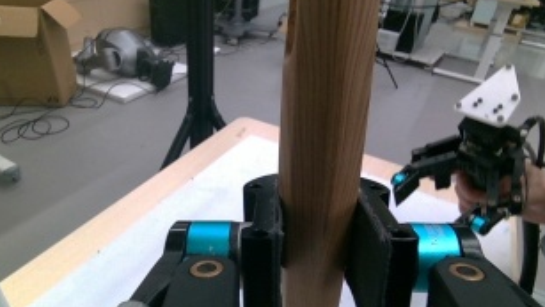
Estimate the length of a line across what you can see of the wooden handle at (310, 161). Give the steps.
Physical span ≈ 1.8 cm
Edges: (279, 159), (359, 166)
Apparent span = sqrt((359 - 279)^2 + (166 - 159)^2) = 80 px
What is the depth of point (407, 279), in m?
0.076
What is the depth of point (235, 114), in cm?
236.5
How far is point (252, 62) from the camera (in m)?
3.150
